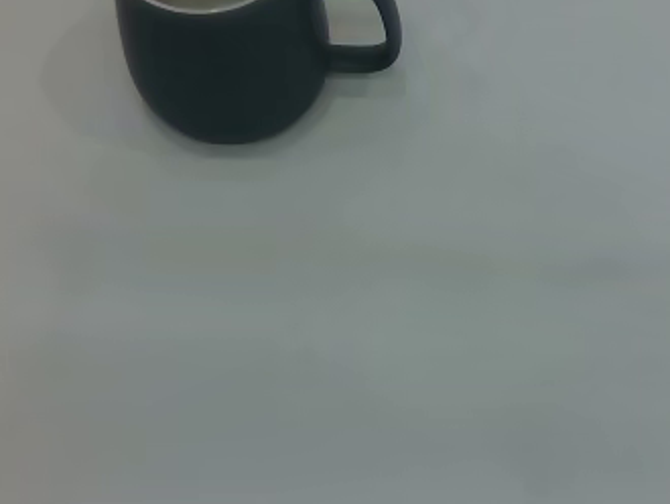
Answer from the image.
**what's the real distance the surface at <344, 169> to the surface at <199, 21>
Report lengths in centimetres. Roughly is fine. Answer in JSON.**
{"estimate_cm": 10}

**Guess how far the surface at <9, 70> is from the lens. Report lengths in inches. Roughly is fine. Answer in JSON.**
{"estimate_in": 24}

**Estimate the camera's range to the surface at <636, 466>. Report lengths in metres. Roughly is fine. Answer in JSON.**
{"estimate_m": 0.49}

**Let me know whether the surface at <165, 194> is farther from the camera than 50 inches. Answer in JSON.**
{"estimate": false}

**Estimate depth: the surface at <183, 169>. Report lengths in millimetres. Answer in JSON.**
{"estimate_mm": 583}

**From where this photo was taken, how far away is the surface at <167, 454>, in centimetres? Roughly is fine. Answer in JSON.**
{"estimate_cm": 51}

